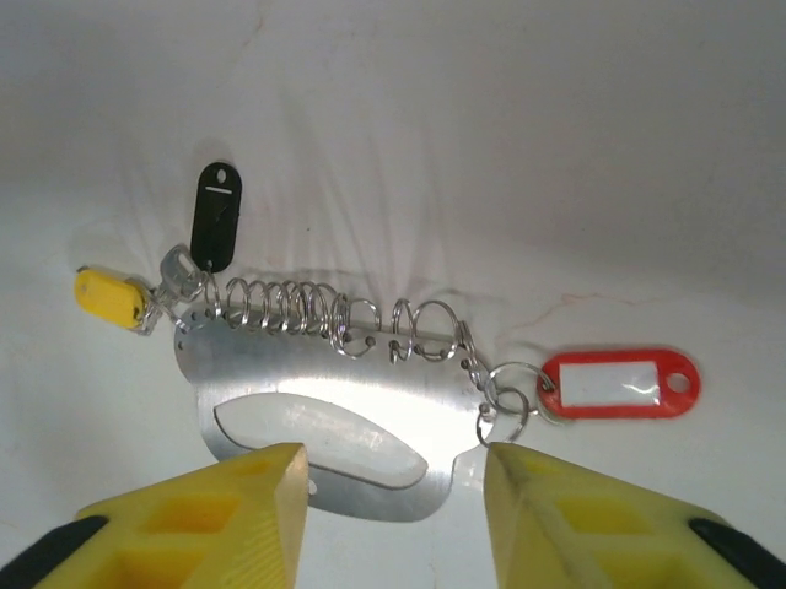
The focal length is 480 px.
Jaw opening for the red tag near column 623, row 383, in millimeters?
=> Approximately 22 millimeters.
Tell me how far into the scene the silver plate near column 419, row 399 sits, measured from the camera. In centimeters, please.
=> Close to 19 centimeters.
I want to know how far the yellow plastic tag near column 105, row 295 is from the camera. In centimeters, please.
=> Estimated at 24 centimeters.
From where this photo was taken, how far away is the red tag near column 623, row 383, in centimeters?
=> 16 centimeters or so.
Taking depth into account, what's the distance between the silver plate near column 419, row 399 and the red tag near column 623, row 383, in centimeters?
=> Approximately 7 centimeters.
